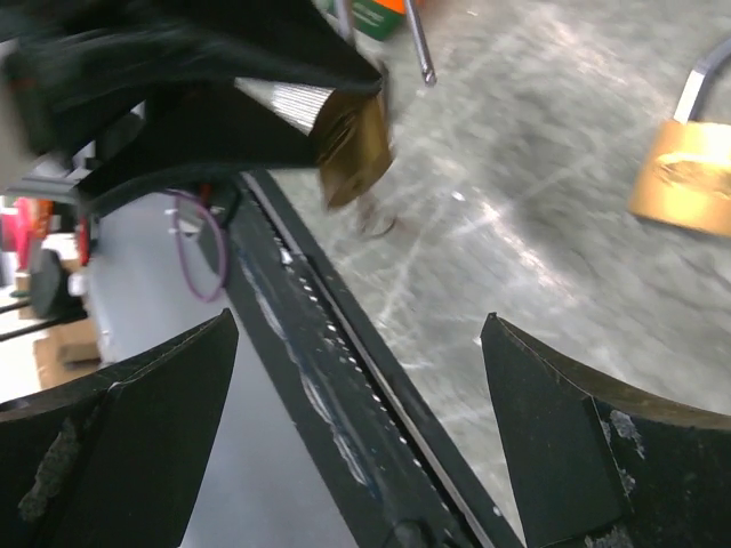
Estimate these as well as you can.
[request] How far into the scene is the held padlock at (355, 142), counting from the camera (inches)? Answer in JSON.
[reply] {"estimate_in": 7.9}
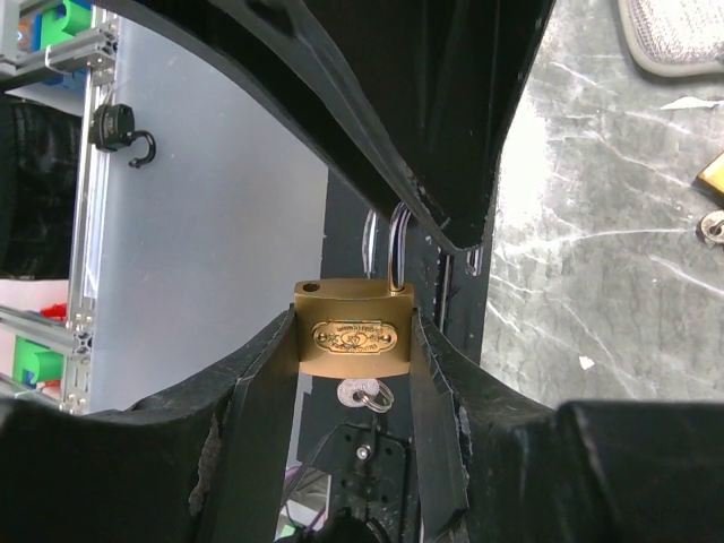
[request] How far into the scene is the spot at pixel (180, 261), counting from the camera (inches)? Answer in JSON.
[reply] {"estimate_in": 20.5}
